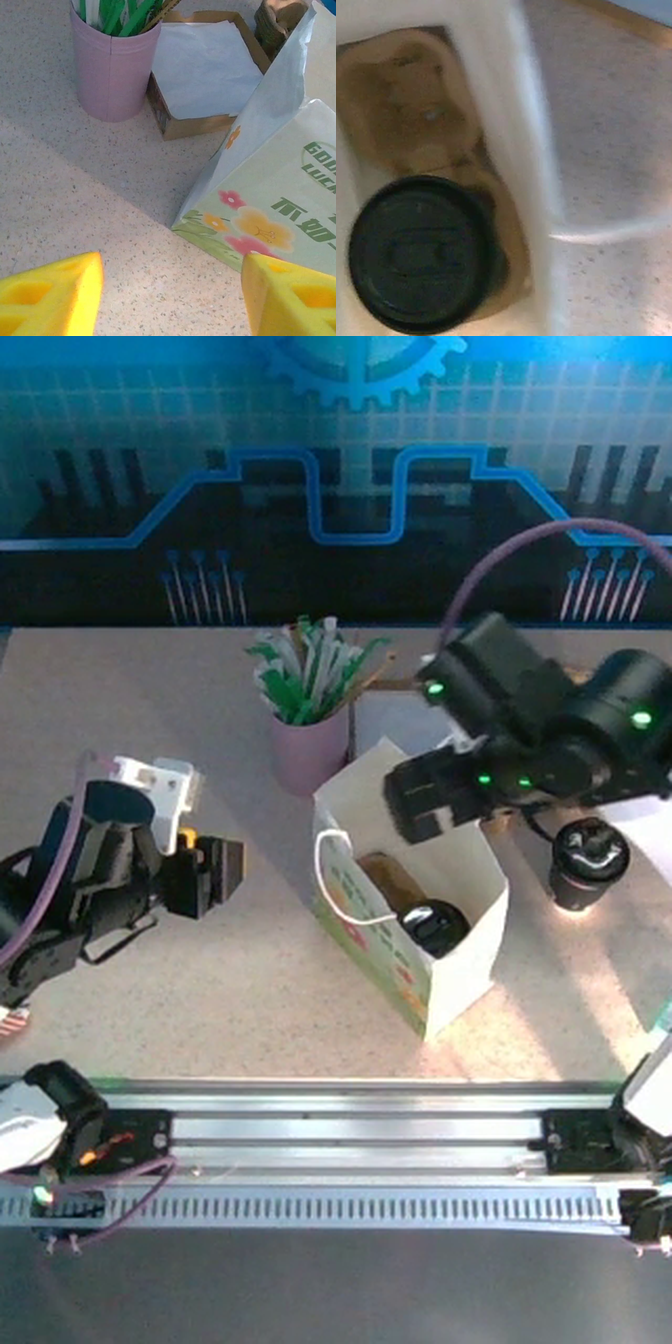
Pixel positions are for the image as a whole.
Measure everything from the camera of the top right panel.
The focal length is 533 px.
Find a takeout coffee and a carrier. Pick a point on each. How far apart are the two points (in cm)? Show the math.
Takeout coffee: at (426, 254), depth ≈ 28.8 cm
Carrier: at (399, 87), depth ≈ 41.4 cm
Offset in the image plane ≈ 9.8 cm
Depth offset = 41.4 - 28.8 = 12.6 cm
Total distance = sqrt(offset in the image plane^2 + depth offset^2) = sqrt(9.8^2 + 12.6^2) = 16.0 cm
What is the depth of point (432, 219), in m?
0.291
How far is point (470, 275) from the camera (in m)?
0.284
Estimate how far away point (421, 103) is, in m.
0.415
